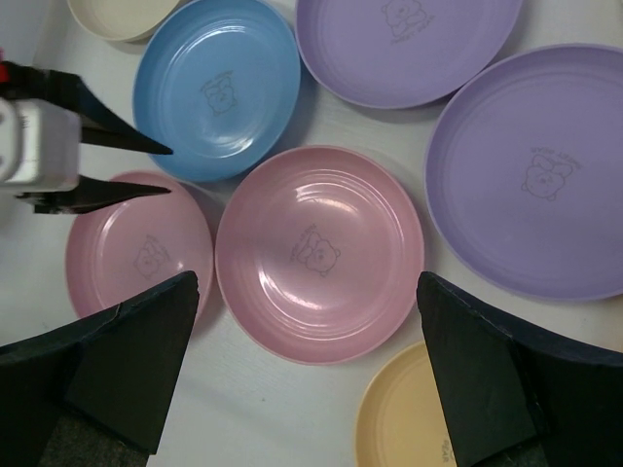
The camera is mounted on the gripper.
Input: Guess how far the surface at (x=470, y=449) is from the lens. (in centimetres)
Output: Approximately 9.7 centimetres.
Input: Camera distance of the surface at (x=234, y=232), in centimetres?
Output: Approximately 38.1 centimetres.
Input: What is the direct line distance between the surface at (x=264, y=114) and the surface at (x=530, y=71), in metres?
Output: Approximately 0.244 metres.
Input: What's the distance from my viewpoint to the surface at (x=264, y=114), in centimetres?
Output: Approximately 39.2 centimetres.
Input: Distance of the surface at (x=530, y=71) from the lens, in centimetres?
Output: Approximately 31.3 centimetres.
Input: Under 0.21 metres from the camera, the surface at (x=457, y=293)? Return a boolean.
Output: True
